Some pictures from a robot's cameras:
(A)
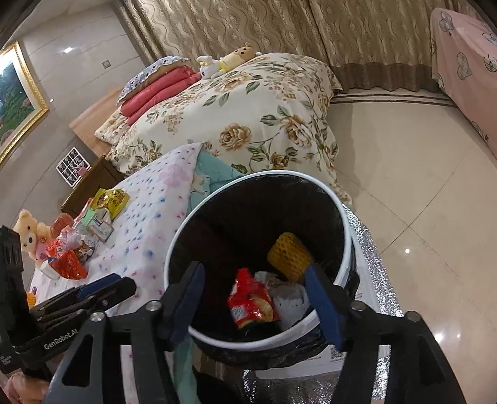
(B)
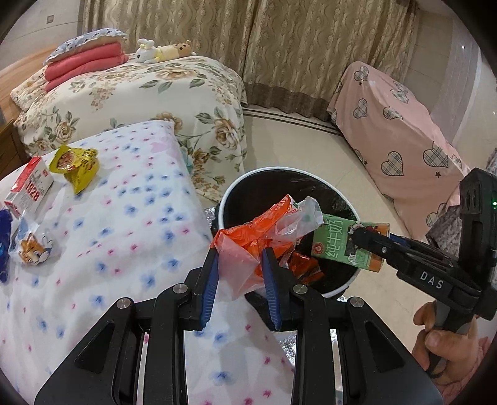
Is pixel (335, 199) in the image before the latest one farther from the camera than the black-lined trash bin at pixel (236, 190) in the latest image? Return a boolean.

False

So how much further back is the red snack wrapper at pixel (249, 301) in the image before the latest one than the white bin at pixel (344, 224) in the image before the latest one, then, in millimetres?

Around 61 millimeters.

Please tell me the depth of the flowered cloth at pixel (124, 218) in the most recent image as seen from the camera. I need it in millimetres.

Around 172 millimeters.

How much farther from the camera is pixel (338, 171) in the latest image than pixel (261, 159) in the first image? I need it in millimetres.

393 millimeters.

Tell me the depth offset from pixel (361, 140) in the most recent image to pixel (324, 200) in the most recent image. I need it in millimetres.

Around -995 millimeters.

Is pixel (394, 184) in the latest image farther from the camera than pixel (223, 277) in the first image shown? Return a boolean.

True

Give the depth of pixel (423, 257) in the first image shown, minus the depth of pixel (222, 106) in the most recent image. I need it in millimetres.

-233 millimeters.

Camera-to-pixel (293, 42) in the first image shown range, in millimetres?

Around 1292 millimeters.

